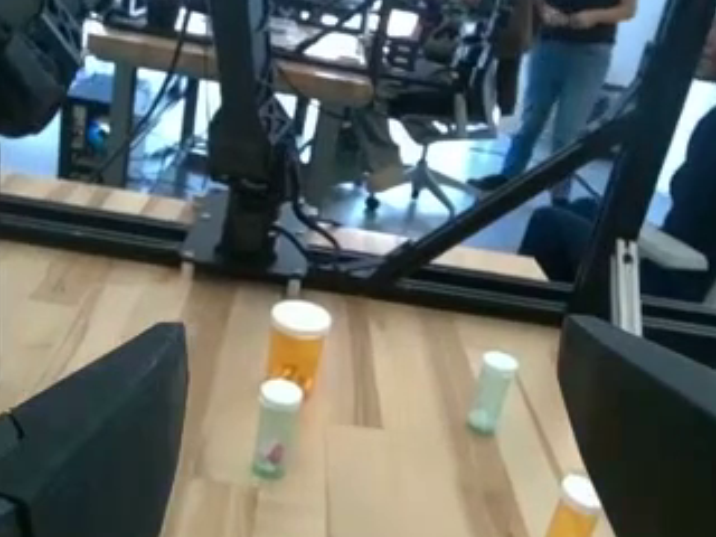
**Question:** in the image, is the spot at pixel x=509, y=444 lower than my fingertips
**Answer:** Yes.

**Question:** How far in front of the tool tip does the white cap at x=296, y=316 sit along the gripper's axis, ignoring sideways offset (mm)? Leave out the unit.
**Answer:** 392

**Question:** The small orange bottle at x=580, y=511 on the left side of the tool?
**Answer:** No.

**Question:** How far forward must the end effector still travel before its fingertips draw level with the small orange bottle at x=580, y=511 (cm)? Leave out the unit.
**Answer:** 24.2

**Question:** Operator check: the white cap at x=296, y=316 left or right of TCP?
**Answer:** left

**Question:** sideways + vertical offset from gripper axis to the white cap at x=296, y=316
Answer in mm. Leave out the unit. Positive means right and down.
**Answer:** -20, 193

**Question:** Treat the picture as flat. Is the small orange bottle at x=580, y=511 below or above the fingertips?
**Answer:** Below.

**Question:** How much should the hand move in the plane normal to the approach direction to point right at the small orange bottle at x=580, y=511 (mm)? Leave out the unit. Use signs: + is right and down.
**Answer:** 148, 243

